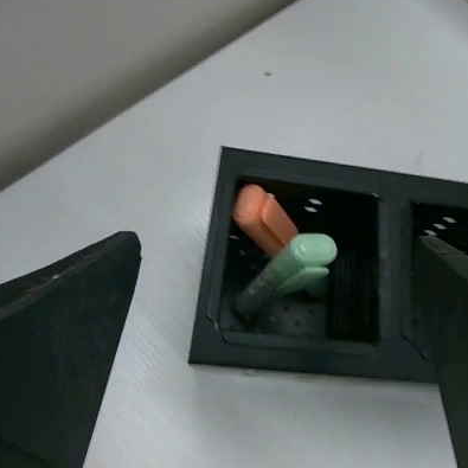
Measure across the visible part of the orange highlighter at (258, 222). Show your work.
Physical span ~ 2.2 cm
Edges: (247, 234), (278, 203)
Span in the image = sqrt((278 - 247)**2 + (234 - 203)**2) = 44 px
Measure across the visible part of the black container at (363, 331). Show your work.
Physical span ~ 10.3 cm
Edges: (367, 376), (398, 173)
Span in the image = sqrt((398 - 367)**2 + (376 - 173)**2) = 205 px
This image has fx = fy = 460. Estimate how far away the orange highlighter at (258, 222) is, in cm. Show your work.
Depth = focal length * physical span / span in the image = 460 * 2.2 / 44 = 23.0 cm
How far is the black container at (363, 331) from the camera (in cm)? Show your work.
Depth = focal length * physical span / span in the image = 460 * 10.3 / 205 = 23.1 cm
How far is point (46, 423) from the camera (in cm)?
9.4
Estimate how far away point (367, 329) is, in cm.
23.3
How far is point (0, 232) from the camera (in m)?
0.329
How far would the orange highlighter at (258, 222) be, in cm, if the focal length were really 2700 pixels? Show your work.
Depth = focal length * physical span / span in the image = 2700 * 2.2 / 44 = 135.0 cm
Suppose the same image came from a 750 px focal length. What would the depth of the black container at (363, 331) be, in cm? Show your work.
Depth = focal length * physical span / span in the image = 750 * 10.3 / 205 = 37.7 cm
